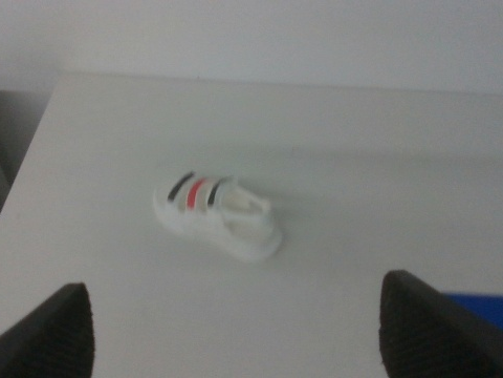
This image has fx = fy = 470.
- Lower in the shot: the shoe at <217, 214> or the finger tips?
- The finger tips
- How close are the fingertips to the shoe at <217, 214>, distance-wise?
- Roughly 0.287 m
